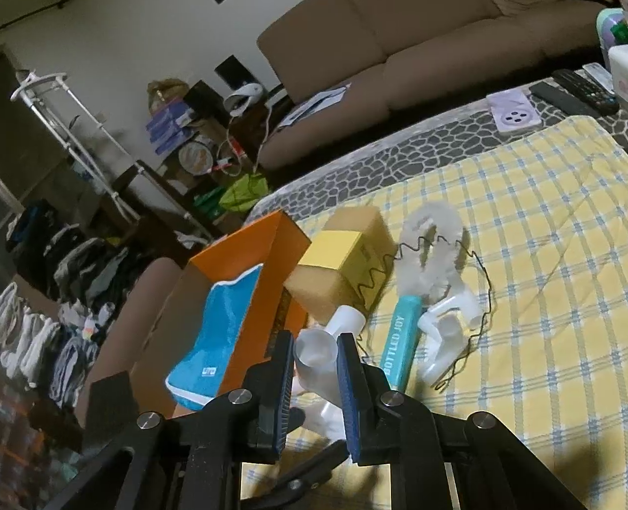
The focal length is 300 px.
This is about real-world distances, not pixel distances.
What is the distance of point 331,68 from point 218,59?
77.7cm

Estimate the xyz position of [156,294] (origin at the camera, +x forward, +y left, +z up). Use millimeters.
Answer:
(934, 541, -134)

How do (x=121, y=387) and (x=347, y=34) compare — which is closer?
(x=121, y=387)

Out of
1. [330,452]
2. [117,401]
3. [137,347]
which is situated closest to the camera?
[117,401]

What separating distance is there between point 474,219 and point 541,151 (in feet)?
0.477

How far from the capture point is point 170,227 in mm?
1607

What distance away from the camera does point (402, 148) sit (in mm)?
514

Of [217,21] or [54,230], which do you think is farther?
[217,21]

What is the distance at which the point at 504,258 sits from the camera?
0.250m

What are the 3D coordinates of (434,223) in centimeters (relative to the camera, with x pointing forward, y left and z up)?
(29.9, -12.7, 3.4)

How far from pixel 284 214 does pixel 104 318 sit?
88.3 centimetres

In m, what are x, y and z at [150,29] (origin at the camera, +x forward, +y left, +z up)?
(1.400, 1.110, 1.546)

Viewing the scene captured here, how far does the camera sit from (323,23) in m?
1.212

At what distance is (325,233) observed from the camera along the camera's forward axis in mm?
323

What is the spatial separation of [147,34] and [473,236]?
229.8 cm

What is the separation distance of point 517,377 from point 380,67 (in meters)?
1.377

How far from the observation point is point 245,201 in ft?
4.807

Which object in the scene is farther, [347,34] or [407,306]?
[347,34]

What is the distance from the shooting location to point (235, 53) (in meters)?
1.520

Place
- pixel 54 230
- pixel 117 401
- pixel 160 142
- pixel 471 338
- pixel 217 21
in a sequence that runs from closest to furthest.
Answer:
pixel 117 401
pixel 471 338
pixel 54 230
pixel 217 21
pixel 160 142

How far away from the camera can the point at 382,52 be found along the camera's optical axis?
46.96 inches

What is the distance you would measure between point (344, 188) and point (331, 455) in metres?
0.452

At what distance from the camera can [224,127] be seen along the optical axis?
176.4 cm
